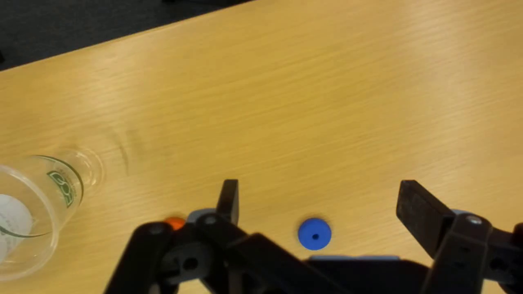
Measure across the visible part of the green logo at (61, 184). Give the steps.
True size: about 2.9 cm
Endpoints: (53, 170), (72, 201)
Apparent size = sqrt((72 - 53)^2 + (201 - 170)^2) = 36 px
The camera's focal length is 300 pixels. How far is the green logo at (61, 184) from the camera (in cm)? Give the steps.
Depth = focal length * true size / apparent size = 300 * 2.9 / 36 = 24.2 cm
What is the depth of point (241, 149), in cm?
32.0
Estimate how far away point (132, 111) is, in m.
0.304
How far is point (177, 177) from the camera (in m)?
0.325
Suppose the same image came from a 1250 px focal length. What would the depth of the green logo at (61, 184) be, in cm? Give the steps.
Depth = focal length * true size / apparent size = 1250 * 2.9 / 36 = 100.7 cm
